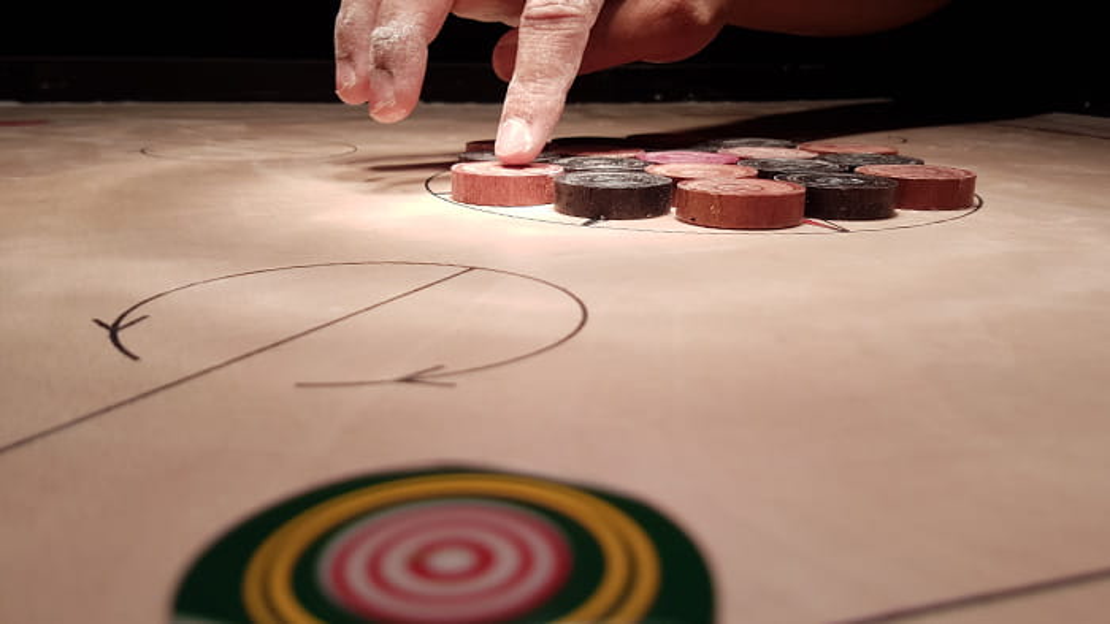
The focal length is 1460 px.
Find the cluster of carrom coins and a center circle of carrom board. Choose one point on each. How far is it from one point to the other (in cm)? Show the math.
Cluster of carrom coins: pixel (717, 181), depth ≈ 40.6 cm
Center circle of carrom board: pixel (690, 228), depth ≈ 38.7 cm
Gap across the image ≈ 1.7 cm
Depth gap = 40.6 - 38.7 = 1.9 cm
Distance = √(gap across the image² + depth gap²) = √(1.7² + 1.9²) = 2.5 cm
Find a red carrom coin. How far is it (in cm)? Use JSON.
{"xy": [741, 203], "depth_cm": 38.3}
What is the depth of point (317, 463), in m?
0.25
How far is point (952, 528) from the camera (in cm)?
23.9
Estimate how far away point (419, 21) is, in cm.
45.6
